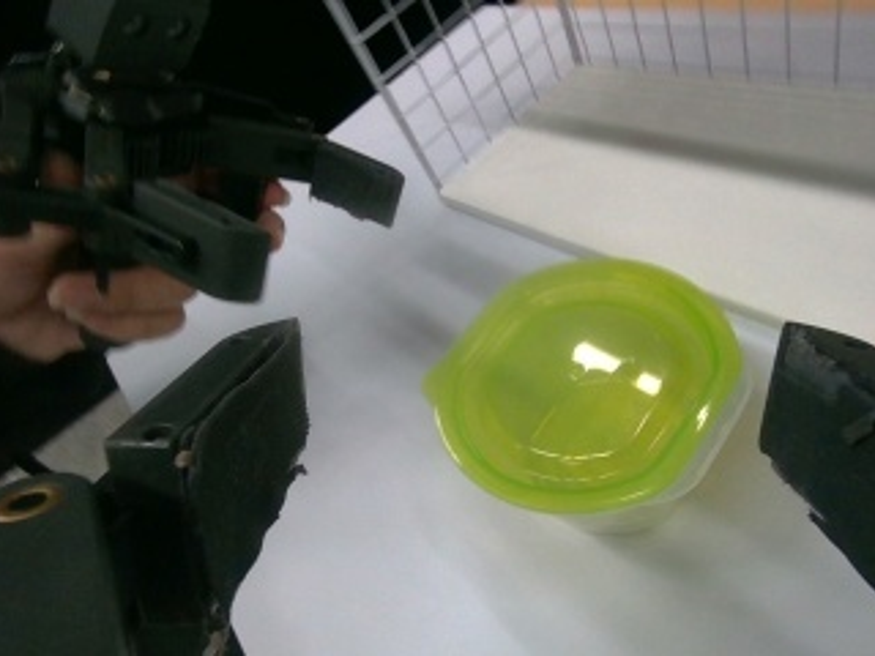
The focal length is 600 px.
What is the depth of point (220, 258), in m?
0.164
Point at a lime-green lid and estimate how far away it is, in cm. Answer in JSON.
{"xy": [594, 381], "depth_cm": 21.2}
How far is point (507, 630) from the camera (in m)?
0.222
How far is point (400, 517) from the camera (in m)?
0.271
